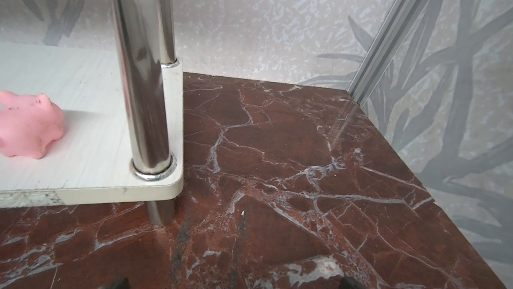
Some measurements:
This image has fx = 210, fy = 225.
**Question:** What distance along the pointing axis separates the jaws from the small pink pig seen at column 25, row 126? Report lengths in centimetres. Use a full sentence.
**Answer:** The fingertips would draw even with the small pink pig seen at column 25, row 126 after a forward move of 6.4 centimetres.

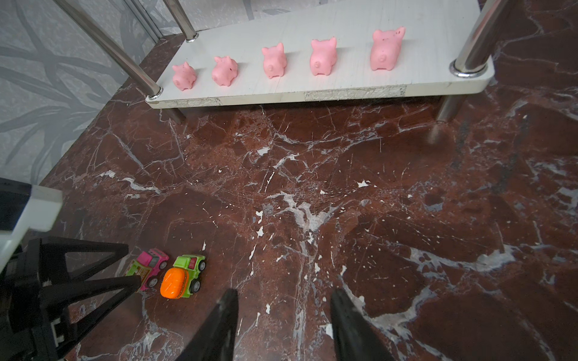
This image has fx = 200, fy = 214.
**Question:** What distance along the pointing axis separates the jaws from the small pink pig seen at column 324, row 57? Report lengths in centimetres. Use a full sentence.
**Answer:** The fingertips would draw even with the small pink pig seen at column 324, row 57 after a forward move of 22.4 centimetres.

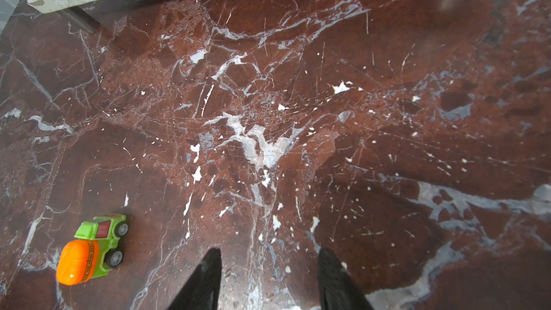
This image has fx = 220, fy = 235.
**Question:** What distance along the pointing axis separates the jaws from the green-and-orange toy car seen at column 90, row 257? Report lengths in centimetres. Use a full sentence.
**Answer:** The fingertips would draw even with the green-and-orange toy car seen at column 90, row 257 after a forward move of 5.4 centimetres.

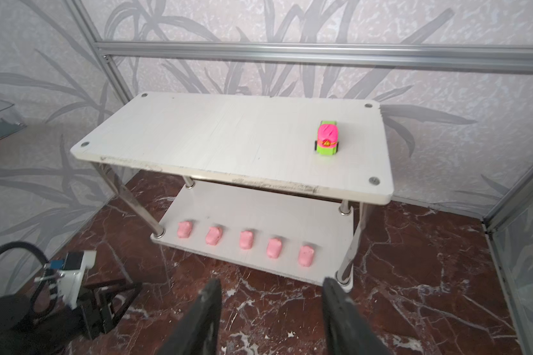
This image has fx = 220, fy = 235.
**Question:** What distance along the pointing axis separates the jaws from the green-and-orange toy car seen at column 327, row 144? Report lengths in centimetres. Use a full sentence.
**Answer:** The fingertips would draw even with the green-and-orange toy car seen at column 327, row 144 after a forward move of 19.5 centimetres.

